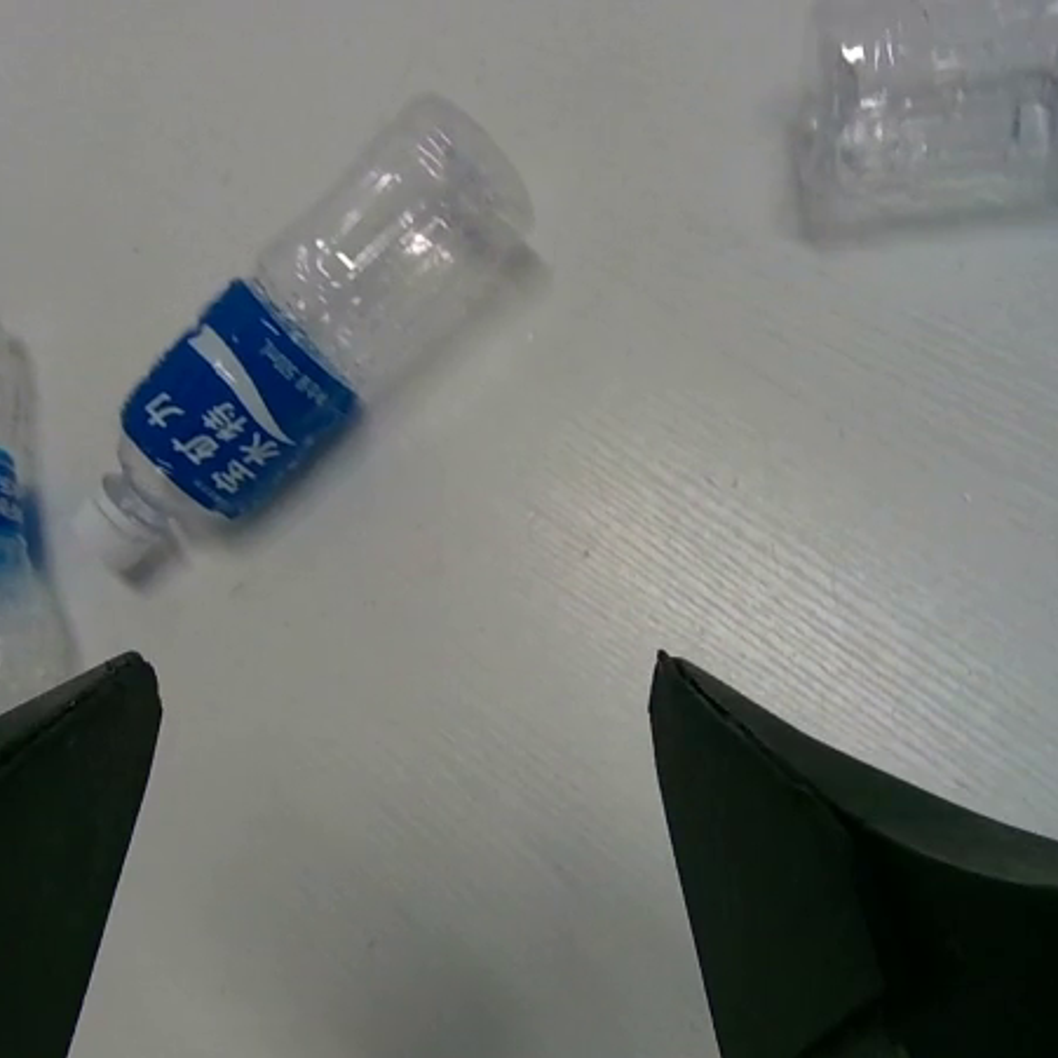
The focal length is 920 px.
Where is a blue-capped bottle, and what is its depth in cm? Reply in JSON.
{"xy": [948, 104], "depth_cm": 33.6}
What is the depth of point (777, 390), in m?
0.330
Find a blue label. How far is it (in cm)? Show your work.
Location: (240, 404)
Edges: (169, 475), (302, 343)
Span in the image = √((302 - 169)² + (475 - 343)²) = 187 px
Actual span ≈ 6.7 cm
Distance = focal length × actual span / span in the image = 920 × 6.7 / 187 = 33.0 cm
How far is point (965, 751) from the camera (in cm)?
29.0
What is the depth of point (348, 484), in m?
0.366
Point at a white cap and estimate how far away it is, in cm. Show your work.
Location: (116, 538)
Edges: (80, 508), (146, 557)
Span in the image = √((146 - 80)² + (557 - 508)²) = 82 px
Actual span ≈ 3.3 cm
Distance = focal length × actual span / span in the image = 920 × 3.3 / 82 = 37.0 cm
